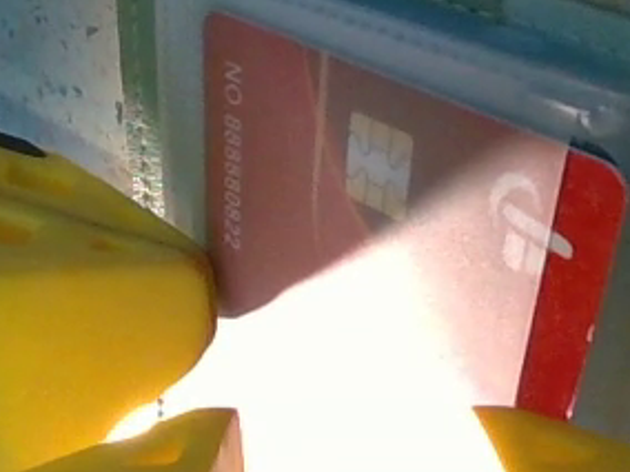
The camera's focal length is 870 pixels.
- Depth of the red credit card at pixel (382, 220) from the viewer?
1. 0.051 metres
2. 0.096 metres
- 2.
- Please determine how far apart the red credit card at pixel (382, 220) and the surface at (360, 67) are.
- 0.017 metres
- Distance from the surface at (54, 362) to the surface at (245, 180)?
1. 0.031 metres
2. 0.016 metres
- 1.
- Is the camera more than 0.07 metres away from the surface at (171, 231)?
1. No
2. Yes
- 2.
